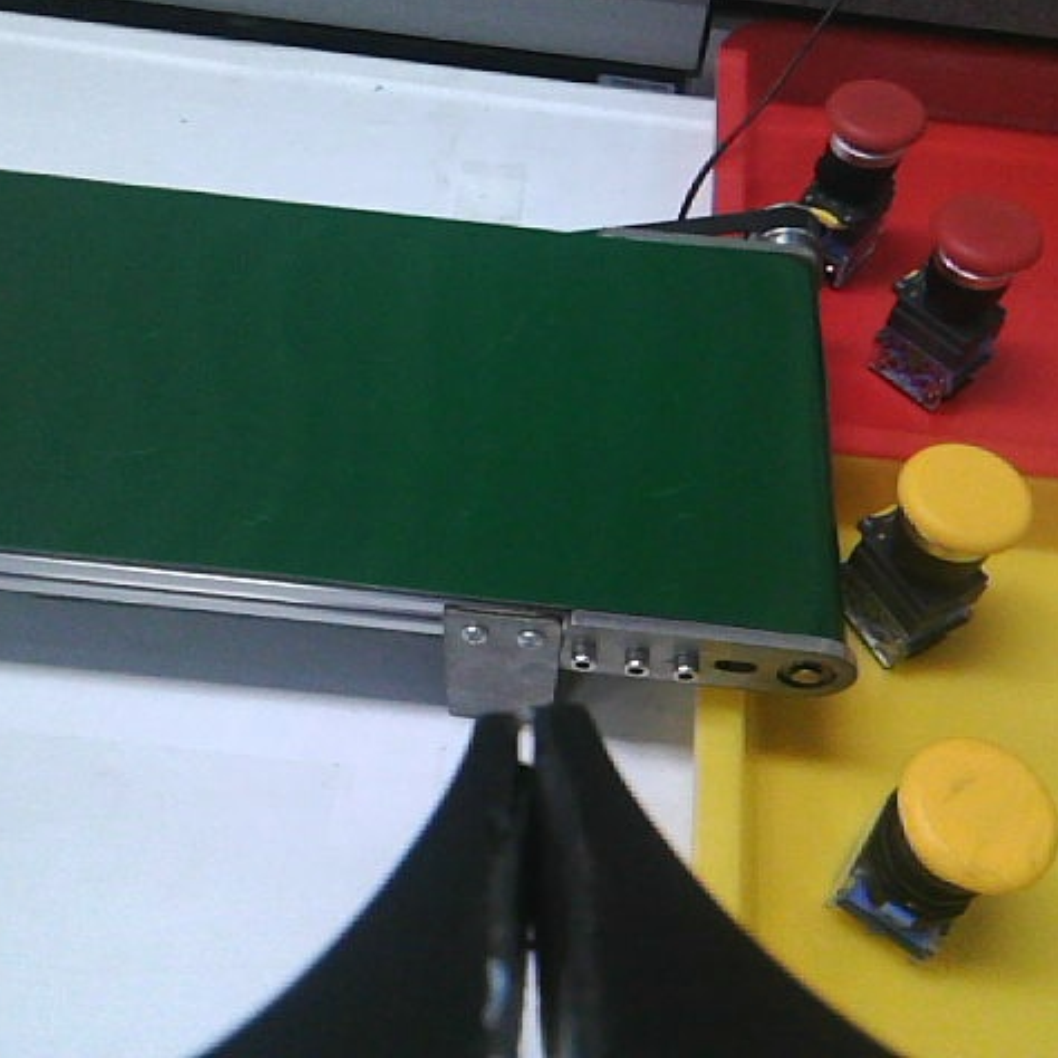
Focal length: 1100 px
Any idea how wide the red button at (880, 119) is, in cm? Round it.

4 cm

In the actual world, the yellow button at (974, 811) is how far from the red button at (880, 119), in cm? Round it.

26 cm

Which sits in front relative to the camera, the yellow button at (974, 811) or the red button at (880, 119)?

The yellow button

